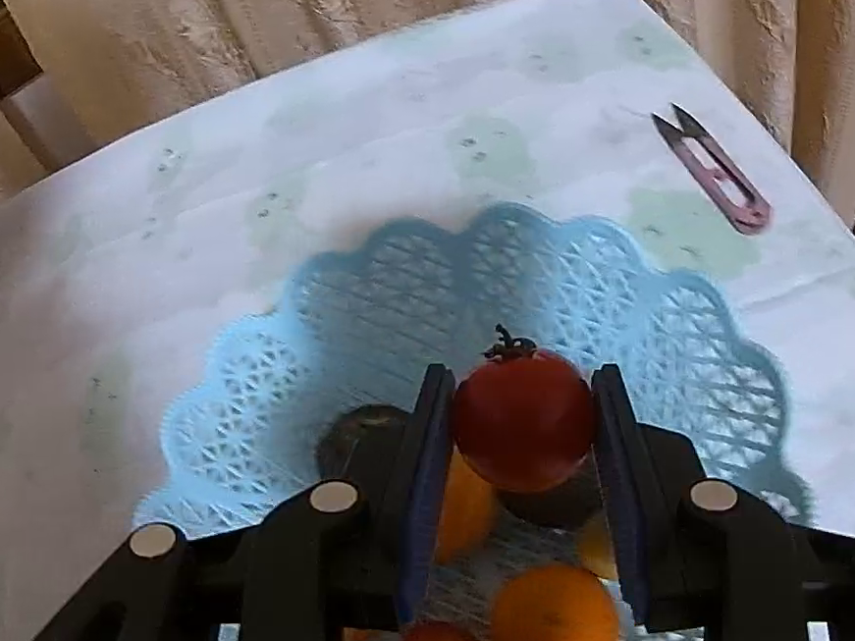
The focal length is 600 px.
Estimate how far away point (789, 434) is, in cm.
14.8
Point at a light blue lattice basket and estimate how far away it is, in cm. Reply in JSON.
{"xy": [357, 327], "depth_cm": 23.3}
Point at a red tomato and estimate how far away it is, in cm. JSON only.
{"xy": [526, 411], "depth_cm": 11.2}
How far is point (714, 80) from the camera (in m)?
0.343
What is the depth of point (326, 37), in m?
0.591
